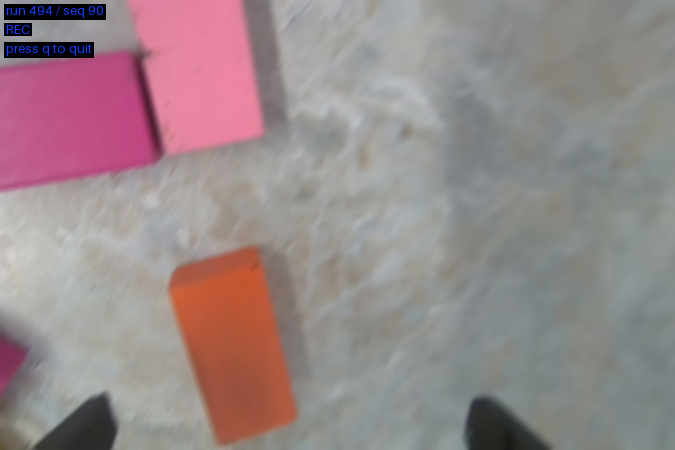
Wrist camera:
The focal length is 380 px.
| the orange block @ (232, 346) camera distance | 12.2 cm |
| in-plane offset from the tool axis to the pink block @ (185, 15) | left by 2.9 cm / up by 8.5 cm |
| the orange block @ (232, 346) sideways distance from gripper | left by 2.2 cm |
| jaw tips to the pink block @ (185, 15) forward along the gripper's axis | 4.2 cm |
